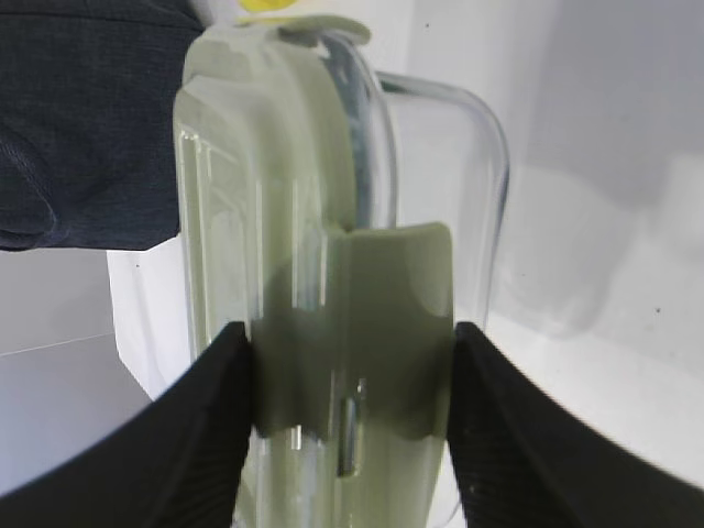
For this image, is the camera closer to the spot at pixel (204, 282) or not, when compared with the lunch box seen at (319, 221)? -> No.
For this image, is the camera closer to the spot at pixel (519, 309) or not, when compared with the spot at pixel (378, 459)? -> No.
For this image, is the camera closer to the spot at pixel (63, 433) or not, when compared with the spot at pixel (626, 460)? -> No.
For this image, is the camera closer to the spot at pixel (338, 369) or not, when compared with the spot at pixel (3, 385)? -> Yes.
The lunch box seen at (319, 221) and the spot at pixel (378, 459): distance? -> Roughly 4.9 centimeters.
